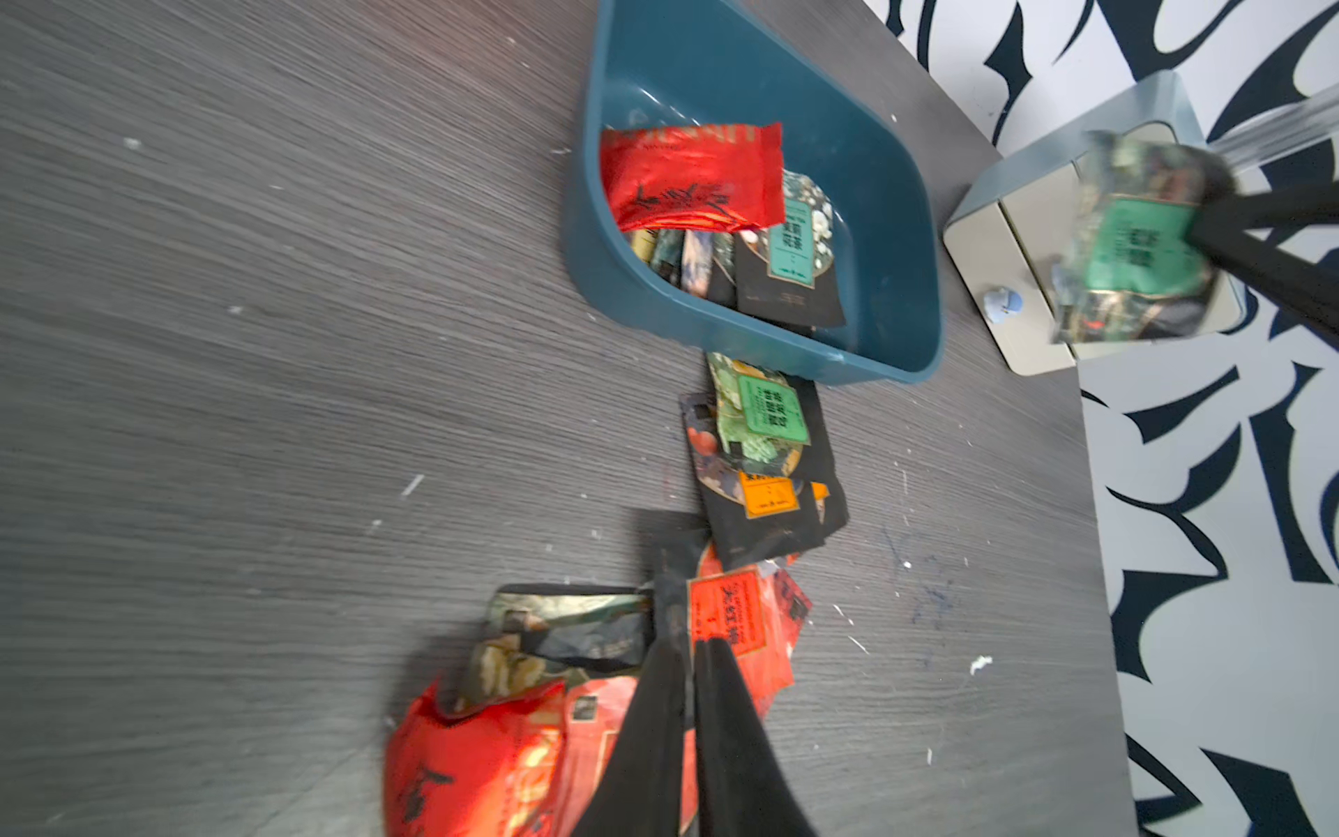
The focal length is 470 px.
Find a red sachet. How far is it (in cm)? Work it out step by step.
Pixel: (685, 178)
Endpoints: (690, 126), (694, 229)
Size in pixels = √((694 - 690)² + (229 - 126)²) = 103 px
True size ≈ 5.2 cm
Distance = focal length · true size / size in pixels = 470 · 5.2 / 103 = 23.7 cm
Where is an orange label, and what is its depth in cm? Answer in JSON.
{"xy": [722, 597], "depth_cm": 23.1}
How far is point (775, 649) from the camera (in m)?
0.247
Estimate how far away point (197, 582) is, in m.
0.145
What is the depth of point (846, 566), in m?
0.307
